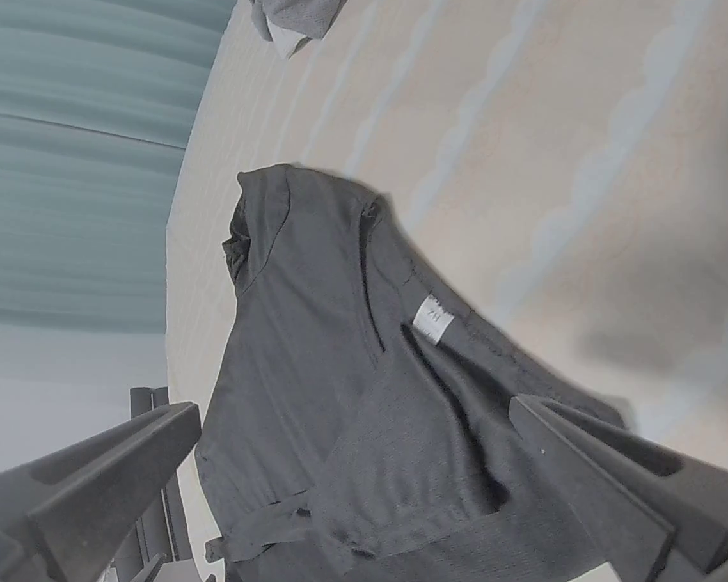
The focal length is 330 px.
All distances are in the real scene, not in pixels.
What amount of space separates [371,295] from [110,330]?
2.85 metres

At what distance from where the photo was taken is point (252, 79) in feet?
1.55

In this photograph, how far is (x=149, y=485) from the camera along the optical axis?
6.6 cm

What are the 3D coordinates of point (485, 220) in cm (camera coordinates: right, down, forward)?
(5.9, -3.3, 15.3)

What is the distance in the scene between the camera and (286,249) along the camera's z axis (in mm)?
304

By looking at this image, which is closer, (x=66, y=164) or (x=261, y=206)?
(x=261, y=206)

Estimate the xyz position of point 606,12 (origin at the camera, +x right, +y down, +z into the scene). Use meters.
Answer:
(0.109, -0.115, 0.093)

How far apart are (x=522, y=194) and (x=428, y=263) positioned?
0.06 metres

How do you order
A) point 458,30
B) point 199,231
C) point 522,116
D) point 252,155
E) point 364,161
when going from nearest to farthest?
point 522,116
point 458,30
point 364,161
point 252,155
point 199,231

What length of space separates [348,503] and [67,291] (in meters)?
2.54

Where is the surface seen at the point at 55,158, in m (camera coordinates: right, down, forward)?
(-1.526, -0.598, 1.155)

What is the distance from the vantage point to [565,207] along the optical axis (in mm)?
122

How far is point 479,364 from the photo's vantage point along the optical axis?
15.1 centimetres

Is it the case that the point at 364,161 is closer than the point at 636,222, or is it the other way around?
the point at 636,222

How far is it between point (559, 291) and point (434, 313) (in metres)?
0.06

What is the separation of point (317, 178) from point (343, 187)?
0.104 ft

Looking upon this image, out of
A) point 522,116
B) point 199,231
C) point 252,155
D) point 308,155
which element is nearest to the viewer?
point 522,116

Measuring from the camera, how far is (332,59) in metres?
0.26

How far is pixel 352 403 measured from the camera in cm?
22.4

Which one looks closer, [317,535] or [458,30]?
[458,30]

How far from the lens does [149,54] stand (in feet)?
3.33

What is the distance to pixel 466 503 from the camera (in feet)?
0.48

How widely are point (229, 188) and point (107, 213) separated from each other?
1.60 m
